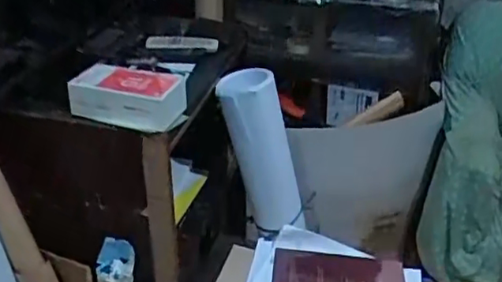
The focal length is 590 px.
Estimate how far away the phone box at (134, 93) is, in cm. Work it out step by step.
Endpoints: (67, 89), (186, 106)
Physical span ≈ 21.0 cm
Apparent span = sqrt((186 - 67)^2 + (106 - 89)^2) = 120 px
Distance = focal length * physical span / apparent span = 590 * 21.0 / 120 = 103.2 cm
